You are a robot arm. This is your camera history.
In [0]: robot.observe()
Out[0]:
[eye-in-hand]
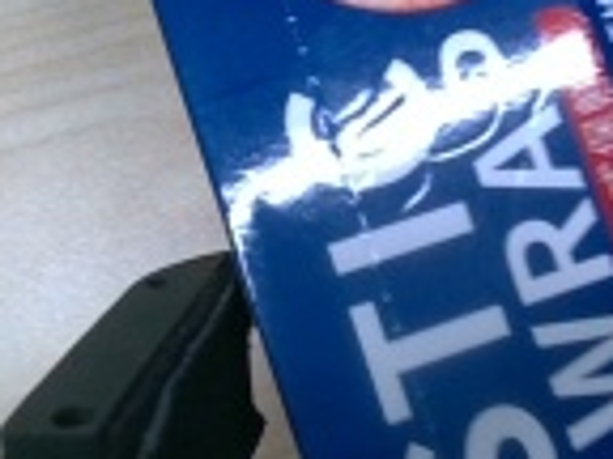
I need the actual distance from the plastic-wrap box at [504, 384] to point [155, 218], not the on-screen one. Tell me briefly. Roughly 3.0 inches.
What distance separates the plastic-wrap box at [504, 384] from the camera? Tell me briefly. The plastic-wrap box at [504, 384] sits about 3.1 inches away.
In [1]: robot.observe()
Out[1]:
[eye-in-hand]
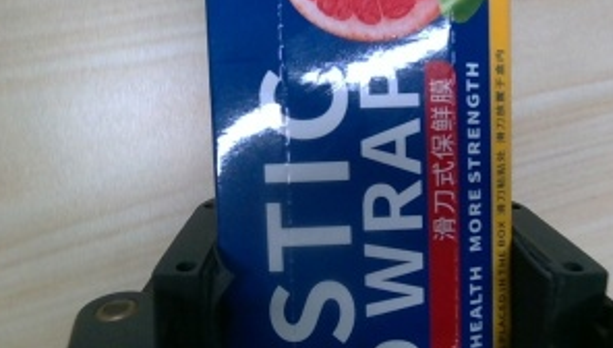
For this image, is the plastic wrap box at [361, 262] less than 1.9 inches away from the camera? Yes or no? No.
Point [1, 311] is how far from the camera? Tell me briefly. Depth: 4.6 inches.
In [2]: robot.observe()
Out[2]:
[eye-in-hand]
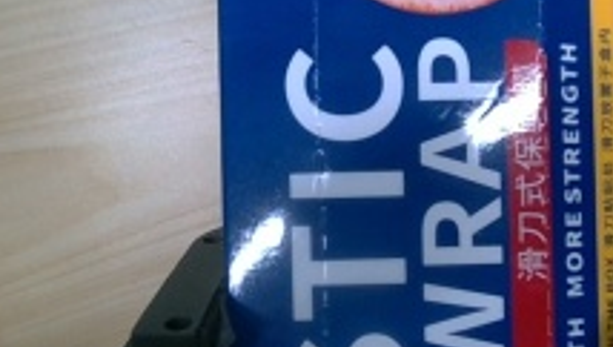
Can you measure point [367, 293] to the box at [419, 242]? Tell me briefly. Close to 0.4 inches.
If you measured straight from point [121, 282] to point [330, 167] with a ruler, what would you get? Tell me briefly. Straight line: 6.2 inches.
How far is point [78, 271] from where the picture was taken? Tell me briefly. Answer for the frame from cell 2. 8.5 inches or so.
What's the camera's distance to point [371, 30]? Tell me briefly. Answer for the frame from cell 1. The camera is 3.1 inches from point [371, 30].
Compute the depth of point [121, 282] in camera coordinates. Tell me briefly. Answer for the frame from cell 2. 8.5 inches from the camera.
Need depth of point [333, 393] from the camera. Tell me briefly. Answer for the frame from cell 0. Close to 3.1 inches.
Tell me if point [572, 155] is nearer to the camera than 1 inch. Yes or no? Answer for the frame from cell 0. No.
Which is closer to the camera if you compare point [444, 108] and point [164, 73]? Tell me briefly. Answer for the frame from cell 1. The closer one is point [444, 108].
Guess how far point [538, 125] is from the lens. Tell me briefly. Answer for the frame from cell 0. Depth: 3.2 inches.
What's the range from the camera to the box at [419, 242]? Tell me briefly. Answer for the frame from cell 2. Roughly 3.1 inches.
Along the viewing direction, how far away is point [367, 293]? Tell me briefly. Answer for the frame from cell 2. 3.1 inches.
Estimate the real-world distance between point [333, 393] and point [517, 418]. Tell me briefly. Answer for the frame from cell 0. The distance is about 0.6 inches.
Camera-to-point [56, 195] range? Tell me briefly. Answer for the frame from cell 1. Point [56, 195] sits about 4.7 inches away.
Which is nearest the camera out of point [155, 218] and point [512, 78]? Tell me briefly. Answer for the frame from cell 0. Point [512, 78], it seems.
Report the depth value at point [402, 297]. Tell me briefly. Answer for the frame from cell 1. The camera is 3.0 inches from point [402, 297].
